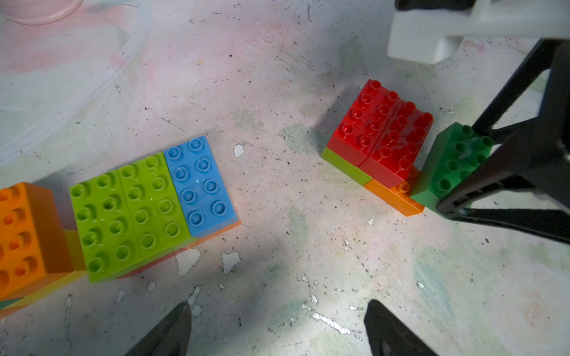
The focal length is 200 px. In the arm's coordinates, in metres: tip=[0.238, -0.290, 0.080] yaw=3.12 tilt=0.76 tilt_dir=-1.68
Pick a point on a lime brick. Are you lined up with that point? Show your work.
Lime brick: pixel (345, 166)
Spot straight below the gripper: (271, 283)
Gap right in the picture ≈ 0.065 m
Gap up in the picture ≈ 0.091 m
Picture right, in the arm's axes = (cos(yaw), sin(yaw)) = (cos(3.12), sin(3.12)) = (-1.000, 0.022)
Picture up, in the arm's axes = (-sin(yaw), cos(yaw)) = (-0.022, -1.000)
Move = gap right × picture right + gap up × picture up = 0.065 × (-1.000, 0.022) + 0.091 × (-0.022, -1.000) = (-0.067, -0.090) m
New position = tip + move = (0.238, -0.290) + (-0.067, -0.090) = (0.171, -0.380) m
Distance to move = √((-0.067)² + (-0.090)²) = 0.112 m
Lined up (within 0.02 m)? 0.112 ≥ 0.02, so no
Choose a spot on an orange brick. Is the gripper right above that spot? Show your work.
Orange brick: pixel (398, 198)
Spot straight below the gripper: (271, 283)
Gap right in the picture ≈ 0.106 m
Gap up in the picture ≈ 0.063 m
Picture right, in the arm's axes = (cos(yaw), sin(yaw)) = (cos(3.12), sin(3.12)) = (-1.000, 0.022)
Picture up, in the arm's axes = (-sin(yaw), cos(yaw)) = (-0.022, -1.000)
Move = gap right × picture right + gap up × picture up = 0.106 × (-1.000, 0.022) + 0.063 × (-0.022, -1.000) = (-0.107, -0.061) m
New position = tip + move = (0.238, -0.290) + (-0.107, -0.061) = (0.131, -0.351) m
Distance to move = √((-0.107)² + (-0.061)²) = 0.123 m
Lined up (within 0.02 m)? 0.123 ≥ 0.02, so no
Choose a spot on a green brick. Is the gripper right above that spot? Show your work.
Green brick: pixel (453, 160)
Spot straight below the gripper: (271, 283)
Gap right in the picture ≈ 0.125 m
Gap up in the picture ≈ 0.081 m
Picture right, in the arm's axes = (cos(yaw), sin(yaw)) = (cos(3.12), sin(3.12)) = (-1.000, 0.022)
Picture up, in the arm's axes = (-sin(yaw), cos(yaw)) = (-0.022, -1.000)
Move = gap right × picture right + gap up × picture up = 0.125 × (-1.000, 0.022) + 0.081 × (-0.022, -1.000) = (-0.127, -0.078) m
New position = tip + move = (0.238, -0.290) + (-0.127, -0.078) = (0.111, -0.368) m
Distance to move = √((-0.127)² + (-0.078)²) = 0.149 m
Lined up (within 0.02 m)? 0.149 ≥ 0.02, so no
